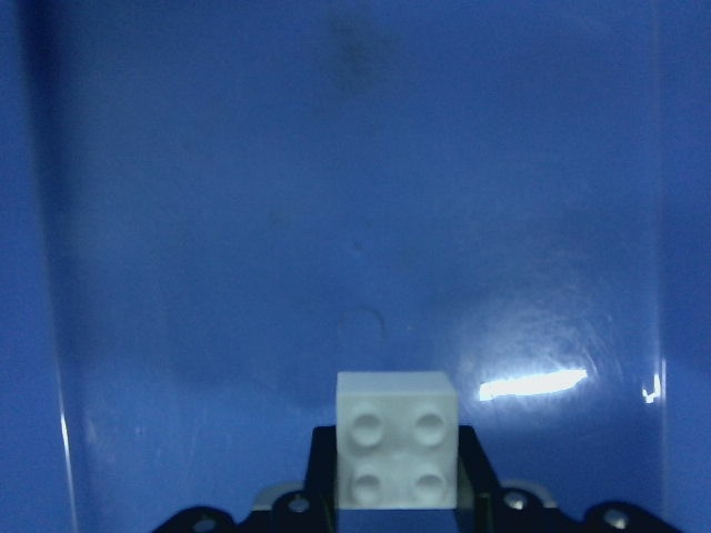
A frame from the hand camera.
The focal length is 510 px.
camera depth of the point at (x=548, y=432):
18.1cm
lens-to-point at (x=57, y=311) distance:
16.8cm
viewer distance to the point at (x=322, y=106):
16.9cm
the point at (x=140, y=245) depth estimate:
17.0cm
range to the point at (x=126, y=491):
17.6cm
